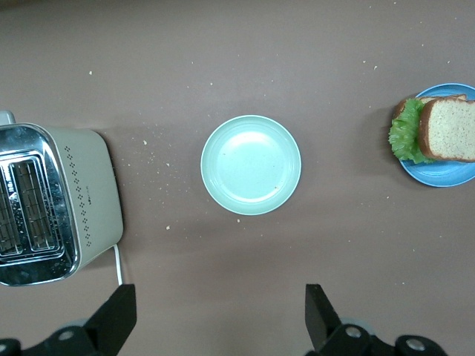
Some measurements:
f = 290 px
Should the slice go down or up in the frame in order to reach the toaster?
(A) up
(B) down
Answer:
(B)
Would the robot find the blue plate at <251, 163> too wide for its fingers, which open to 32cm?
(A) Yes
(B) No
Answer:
(B)
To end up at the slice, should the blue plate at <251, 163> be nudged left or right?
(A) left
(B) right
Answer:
(B)
